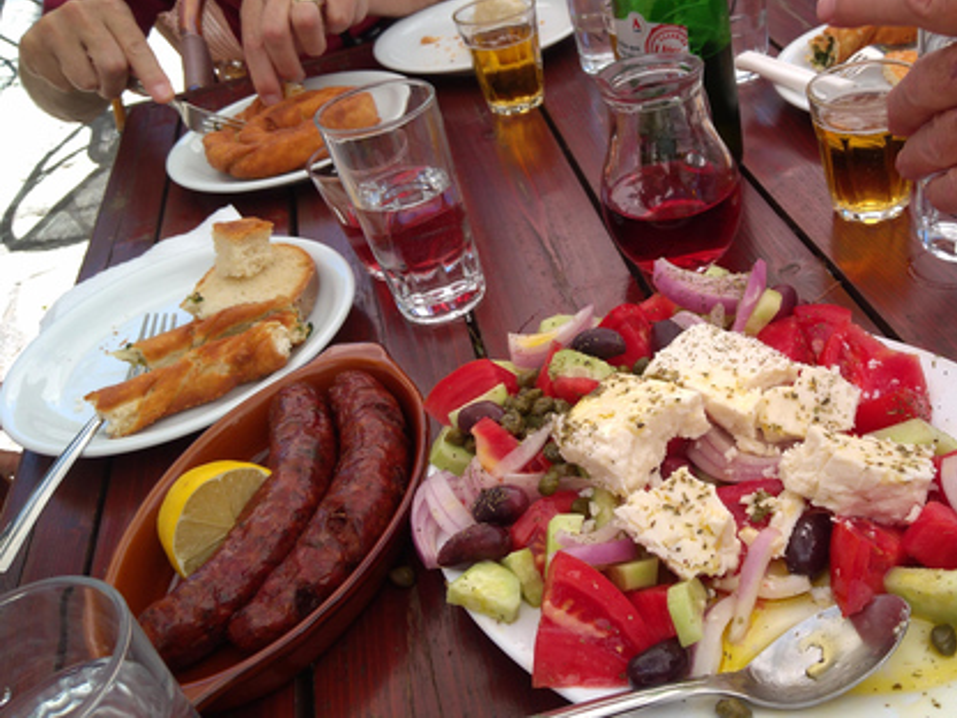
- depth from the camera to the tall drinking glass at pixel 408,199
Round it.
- 67 cm
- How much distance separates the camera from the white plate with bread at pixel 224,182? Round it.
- 87 cm
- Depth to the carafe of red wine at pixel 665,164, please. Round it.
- 64 cm
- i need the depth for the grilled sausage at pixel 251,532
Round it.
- 53 cm
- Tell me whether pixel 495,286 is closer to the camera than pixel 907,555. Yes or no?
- no
